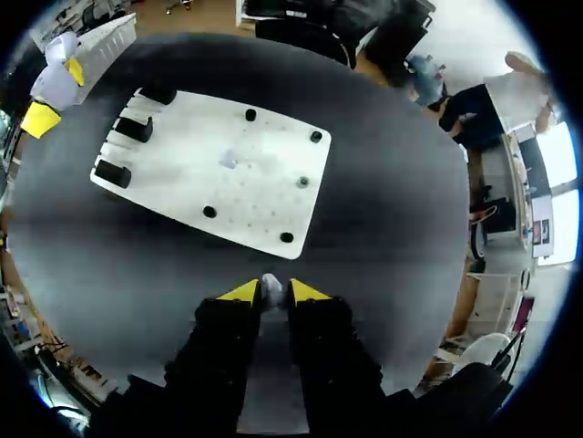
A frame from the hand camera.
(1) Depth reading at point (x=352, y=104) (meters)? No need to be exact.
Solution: The depth is 0.25 m.
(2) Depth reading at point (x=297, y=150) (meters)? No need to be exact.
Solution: The depth is 0.21 m.
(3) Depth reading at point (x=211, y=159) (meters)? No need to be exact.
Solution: The depth is 0.19 m.
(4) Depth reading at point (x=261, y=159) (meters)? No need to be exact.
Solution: The depth is 0.20 m.
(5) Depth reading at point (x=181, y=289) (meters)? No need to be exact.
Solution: The depth is 0.18 m.
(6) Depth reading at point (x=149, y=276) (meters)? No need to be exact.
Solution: The depth is 0.17 m.
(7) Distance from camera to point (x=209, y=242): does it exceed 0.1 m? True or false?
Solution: true
